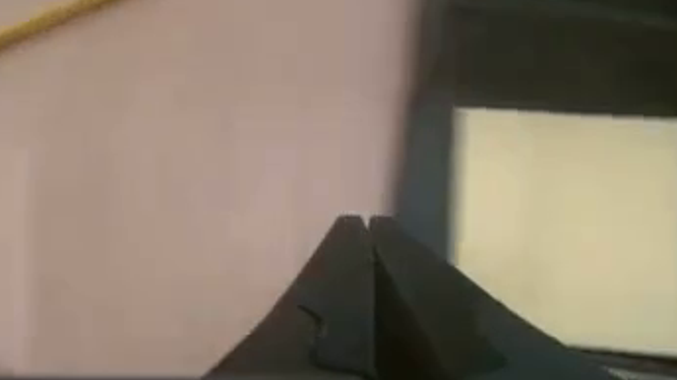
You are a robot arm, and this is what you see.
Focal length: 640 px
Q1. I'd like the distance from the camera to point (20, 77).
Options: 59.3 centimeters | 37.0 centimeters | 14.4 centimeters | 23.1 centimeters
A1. 23.1 centimeters

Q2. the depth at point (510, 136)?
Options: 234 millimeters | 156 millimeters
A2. 234 millimeters

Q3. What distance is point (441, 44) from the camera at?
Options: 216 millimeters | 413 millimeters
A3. 216 millimeters

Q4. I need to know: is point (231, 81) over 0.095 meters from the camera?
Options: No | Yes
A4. Yes

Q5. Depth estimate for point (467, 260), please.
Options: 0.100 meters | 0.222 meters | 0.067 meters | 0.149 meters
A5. 0.222 meters

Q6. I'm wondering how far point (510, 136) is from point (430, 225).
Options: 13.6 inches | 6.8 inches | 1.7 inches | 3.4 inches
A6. 1.7 inches

